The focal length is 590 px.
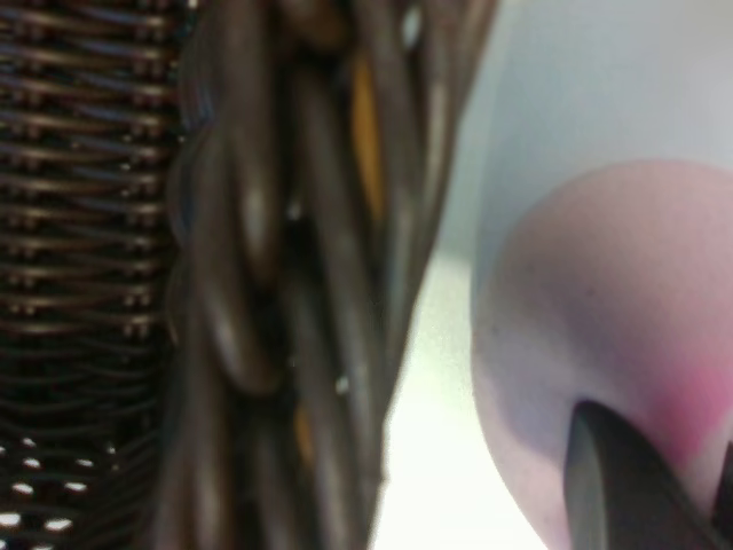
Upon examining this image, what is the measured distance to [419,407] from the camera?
5.76 inches

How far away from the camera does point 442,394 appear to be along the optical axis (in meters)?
0.15

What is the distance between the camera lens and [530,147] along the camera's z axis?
0.449 ft

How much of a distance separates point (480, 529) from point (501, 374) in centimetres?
4.1

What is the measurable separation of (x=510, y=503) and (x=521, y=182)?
0.261 feet

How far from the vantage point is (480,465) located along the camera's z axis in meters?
0.15

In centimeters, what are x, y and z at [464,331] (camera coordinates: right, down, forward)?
(2.3, 1.7, 14.3)

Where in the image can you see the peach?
(596, 298)

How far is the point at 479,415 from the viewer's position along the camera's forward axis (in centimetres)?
14.6

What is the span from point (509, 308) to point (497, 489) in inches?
1.82

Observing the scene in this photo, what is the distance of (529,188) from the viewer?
0.14 m

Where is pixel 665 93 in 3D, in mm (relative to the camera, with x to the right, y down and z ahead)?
(67, -38, 134)

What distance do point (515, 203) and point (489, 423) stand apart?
54 millimetres

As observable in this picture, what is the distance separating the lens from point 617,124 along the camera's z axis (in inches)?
5.32

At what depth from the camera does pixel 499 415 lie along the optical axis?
145 mm
